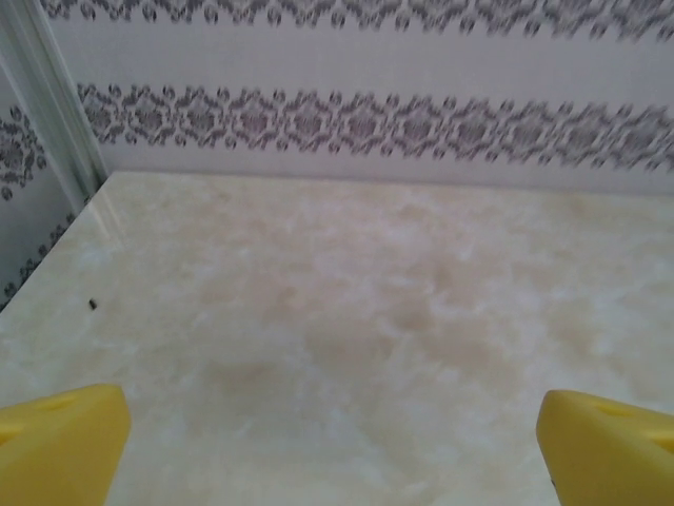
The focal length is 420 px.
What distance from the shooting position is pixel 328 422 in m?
0.29

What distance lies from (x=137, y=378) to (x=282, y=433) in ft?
0.39

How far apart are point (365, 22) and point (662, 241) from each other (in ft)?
1.22

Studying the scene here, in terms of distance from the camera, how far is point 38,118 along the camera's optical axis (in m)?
0.41

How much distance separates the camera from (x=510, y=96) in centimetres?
40.7

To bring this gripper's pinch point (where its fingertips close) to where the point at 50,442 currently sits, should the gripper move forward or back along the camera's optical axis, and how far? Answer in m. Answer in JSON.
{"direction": "back", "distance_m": 0.025}

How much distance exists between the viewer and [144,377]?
30.9cm

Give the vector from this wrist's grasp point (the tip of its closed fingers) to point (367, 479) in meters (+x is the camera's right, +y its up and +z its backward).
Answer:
(0.022, -0.106, -0.167)

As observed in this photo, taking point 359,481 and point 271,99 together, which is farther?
point 271,99

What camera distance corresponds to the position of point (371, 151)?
0.46m

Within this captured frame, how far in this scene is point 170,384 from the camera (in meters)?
0.31

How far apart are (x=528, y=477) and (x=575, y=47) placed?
1.189 ft

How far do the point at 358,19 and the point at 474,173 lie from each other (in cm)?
20.7

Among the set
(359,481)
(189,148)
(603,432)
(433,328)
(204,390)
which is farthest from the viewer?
(189,148)

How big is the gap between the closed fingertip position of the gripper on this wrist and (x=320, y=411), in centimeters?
21.3

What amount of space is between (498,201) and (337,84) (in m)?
0.22

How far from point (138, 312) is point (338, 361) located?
176 mm

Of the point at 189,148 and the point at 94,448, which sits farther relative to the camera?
the point at 189,148

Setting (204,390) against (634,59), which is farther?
(634,59)

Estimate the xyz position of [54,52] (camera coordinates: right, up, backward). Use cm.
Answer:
(-27.1, 20.0, -40.2)

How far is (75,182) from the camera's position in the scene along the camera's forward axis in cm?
46.9

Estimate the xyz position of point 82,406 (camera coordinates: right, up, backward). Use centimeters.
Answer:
(-4.8, -2.9, -7.9)

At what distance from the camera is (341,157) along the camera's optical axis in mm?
466

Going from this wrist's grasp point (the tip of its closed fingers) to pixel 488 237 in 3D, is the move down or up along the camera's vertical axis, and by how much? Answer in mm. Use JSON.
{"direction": "up", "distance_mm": 54}

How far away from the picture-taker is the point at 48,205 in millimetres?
439

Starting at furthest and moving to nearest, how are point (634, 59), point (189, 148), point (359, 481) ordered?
point (189, 148) > point (634, 59) > point (359, 481)

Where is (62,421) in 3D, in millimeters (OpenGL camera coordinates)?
(-48, -29, -73)
